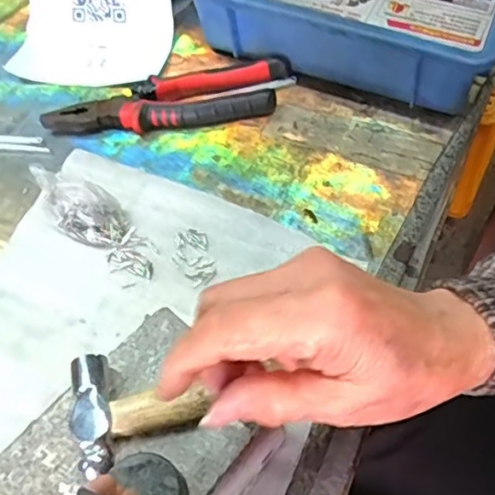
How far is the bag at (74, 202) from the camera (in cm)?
44.0
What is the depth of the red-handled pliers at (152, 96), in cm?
51.4
